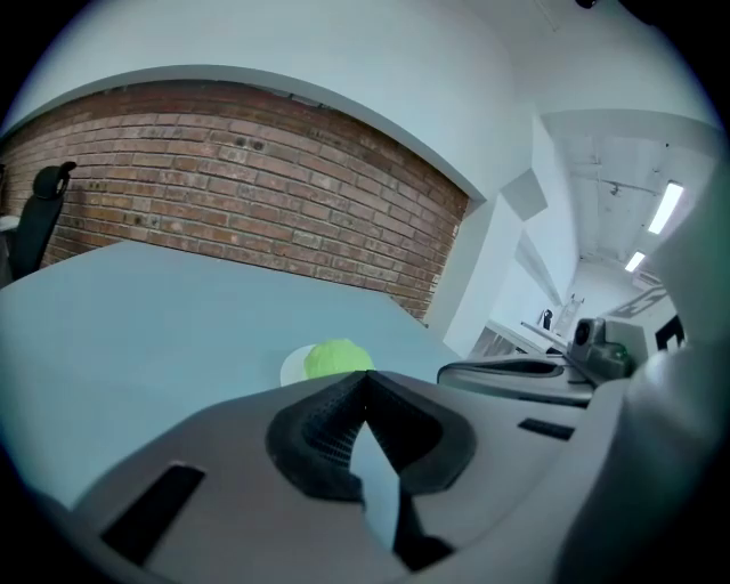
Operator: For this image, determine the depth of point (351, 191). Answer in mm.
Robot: 629 millimetres.
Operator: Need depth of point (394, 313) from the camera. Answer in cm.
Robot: 61 centimetres.
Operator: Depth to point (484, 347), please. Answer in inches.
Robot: 63 inches.
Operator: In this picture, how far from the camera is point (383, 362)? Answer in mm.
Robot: 323 millimetres.
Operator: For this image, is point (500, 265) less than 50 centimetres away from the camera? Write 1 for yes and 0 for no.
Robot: 0
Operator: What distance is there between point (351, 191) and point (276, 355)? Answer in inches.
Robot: 25 inches.
